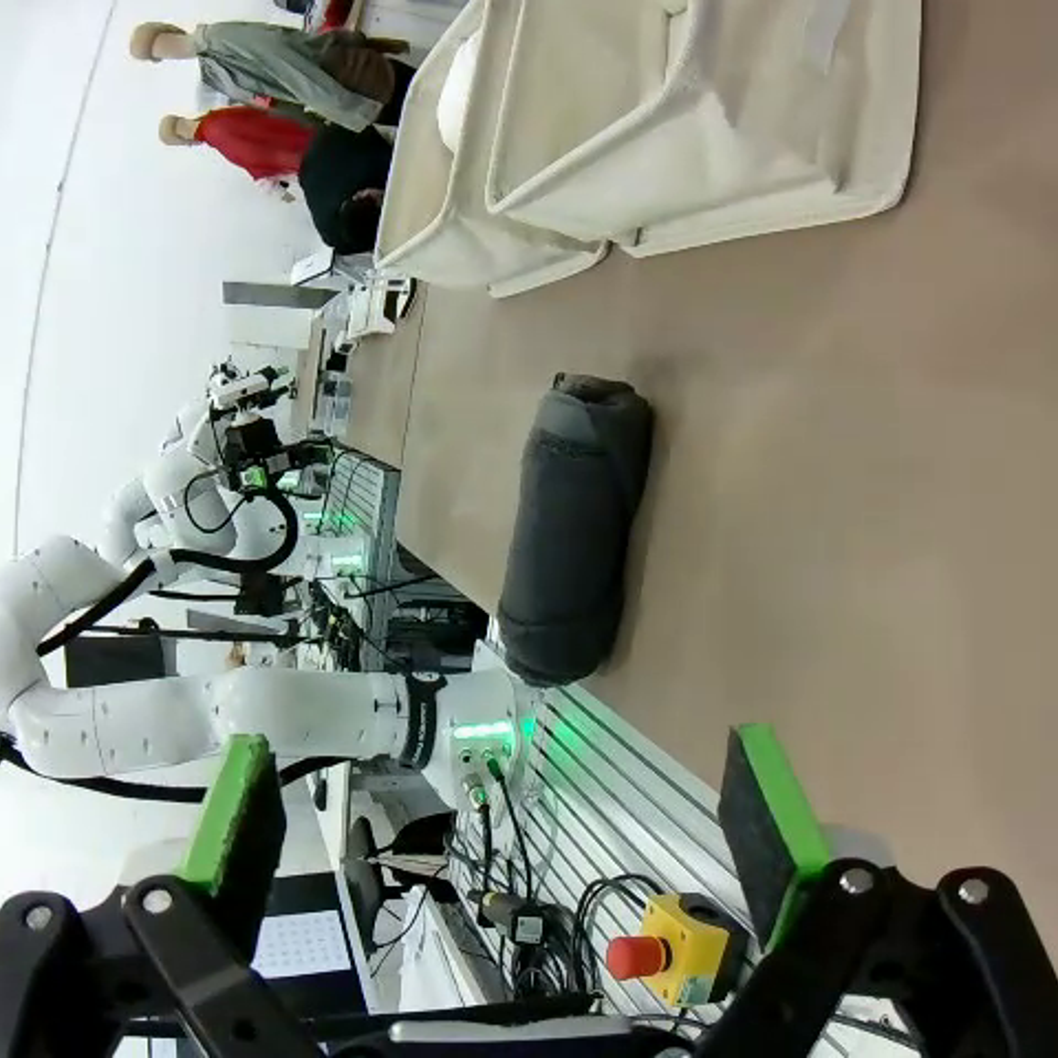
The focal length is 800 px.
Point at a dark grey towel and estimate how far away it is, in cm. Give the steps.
Position in the image: (591, 435)
Opposite edges: (544, 684), (600, 380)
Size in the image = √((600 − 544)² + (684 − 380)²) = 309 px
True size ≈ 20.4 cm
Distance = focal length × true size ÷ size in the image = 800 × 20.4 ÷ 309 = 52.8 cm
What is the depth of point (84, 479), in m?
4.23
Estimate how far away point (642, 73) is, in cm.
52.0
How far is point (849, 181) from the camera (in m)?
0.33
